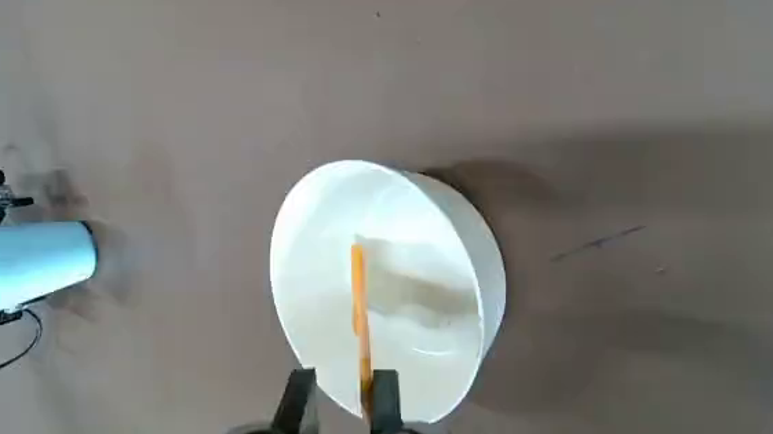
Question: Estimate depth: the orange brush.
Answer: It's about 244 millimeters away.

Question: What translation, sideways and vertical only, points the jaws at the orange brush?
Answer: It needs 1 millimeter to the right and 6 millimeters up.

